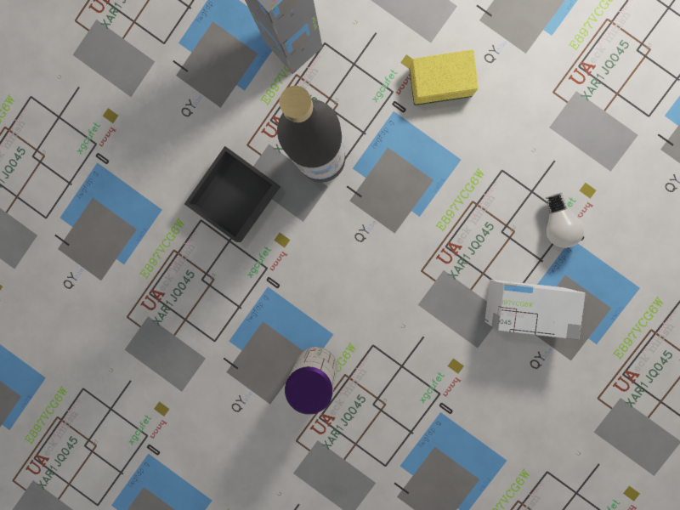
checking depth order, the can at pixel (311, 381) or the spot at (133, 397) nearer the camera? The can at pixel (311, 381)
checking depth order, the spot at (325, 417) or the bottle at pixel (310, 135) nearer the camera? The bottle at pixel (310, 135)
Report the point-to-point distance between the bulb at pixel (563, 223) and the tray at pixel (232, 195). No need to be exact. About 506 mm
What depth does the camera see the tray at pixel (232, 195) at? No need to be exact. About 730 mm
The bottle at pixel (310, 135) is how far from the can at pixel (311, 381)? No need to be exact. About 324 mm
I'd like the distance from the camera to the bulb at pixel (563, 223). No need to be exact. About 667 mm
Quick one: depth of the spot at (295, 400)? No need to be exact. About 617 mm
